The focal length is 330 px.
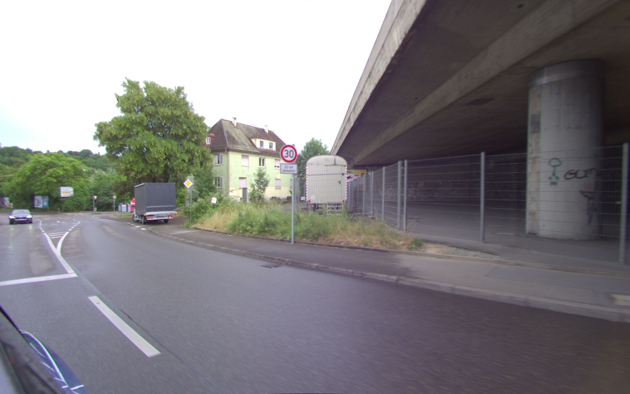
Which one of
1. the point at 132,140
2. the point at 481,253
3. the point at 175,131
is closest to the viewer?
the point at 481,253

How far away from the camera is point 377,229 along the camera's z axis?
9284 millimetres

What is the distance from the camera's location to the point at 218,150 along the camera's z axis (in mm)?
41439

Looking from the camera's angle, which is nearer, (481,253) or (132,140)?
(481,253)

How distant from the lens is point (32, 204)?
235 ft

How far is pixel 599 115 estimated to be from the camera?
794cm

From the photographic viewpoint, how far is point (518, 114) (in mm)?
14293

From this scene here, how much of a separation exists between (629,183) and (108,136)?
33436 mm

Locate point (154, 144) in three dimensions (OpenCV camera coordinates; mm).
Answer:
(-14446, -4666, 30419)

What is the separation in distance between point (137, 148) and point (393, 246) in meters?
28.4

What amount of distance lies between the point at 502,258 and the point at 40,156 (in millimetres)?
81531

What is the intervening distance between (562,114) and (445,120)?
7.43m

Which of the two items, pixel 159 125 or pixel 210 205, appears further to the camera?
pixel 159 125

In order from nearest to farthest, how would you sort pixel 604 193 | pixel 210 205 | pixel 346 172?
1. pixel 604 193
2. pixel 346 172
3. pixel 210 205

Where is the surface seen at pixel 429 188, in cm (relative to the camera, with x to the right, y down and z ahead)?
(1436, -80, 3940)

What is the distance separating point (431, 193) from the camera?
39.3 meters

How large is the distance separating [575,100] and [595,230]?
3.11 metres

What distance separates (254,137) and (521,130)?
1432 inches

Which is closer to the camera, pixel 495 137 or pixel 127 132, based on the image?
pixel 495 137

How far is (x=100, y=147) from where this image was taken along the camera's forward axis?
29689 millimetres

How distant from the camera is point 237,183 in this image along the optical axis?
42.1 m

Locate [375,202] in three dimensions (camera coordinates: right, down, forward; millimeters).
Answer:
(2915, 297, 14624)

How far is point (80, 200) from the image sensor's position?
205ft
